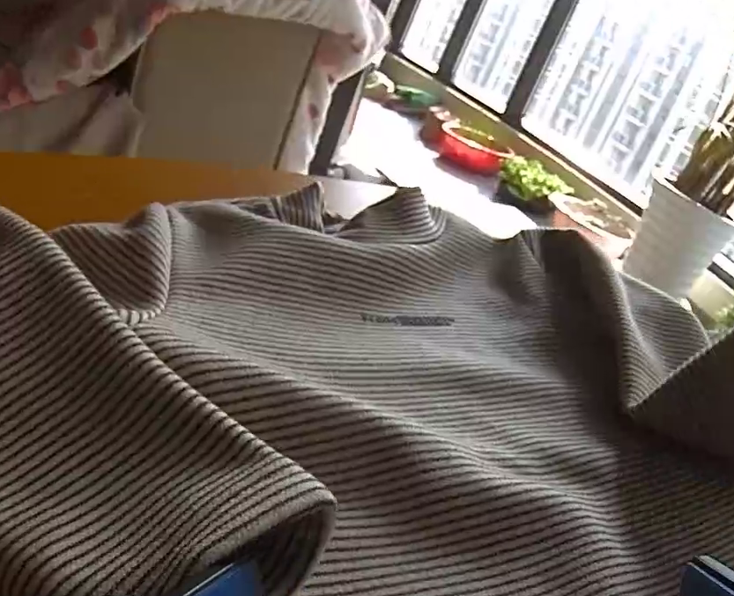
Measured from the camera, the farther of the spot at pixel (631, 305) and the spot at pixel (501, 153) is the spot at pixel (501, 153).
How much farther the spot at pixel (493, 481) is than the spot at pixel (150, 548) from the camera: eight centimetres.
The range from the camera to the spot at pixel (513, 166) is two hundred sixty-four centimetres.
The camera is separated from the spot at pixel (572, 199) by two hundred forty-six centimetres.
